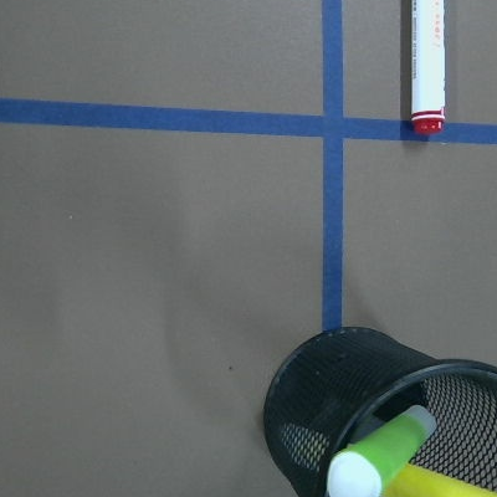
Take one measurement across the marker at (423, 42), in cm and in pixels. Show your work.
Actual size ≈ 1.5 cm
Edges: (411, 42), (444, 42)
Size in the image = 444 - 411 = 33 px
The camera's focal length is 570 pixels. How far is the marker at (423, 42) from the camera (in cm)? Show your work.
Depth = focal length · actual size / size in the image = 570 · 1.5 / 33 = 25.9 cm
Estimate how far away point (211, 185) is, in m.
0.26
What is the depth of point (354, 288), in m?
0.28
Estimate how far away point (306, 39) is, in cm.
26.9
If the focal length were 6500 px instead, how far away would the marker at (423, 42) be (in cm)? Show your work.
Depth = focal length · actual size / size in the image = 6500 · 1.5 / 33 = 295.5 cm
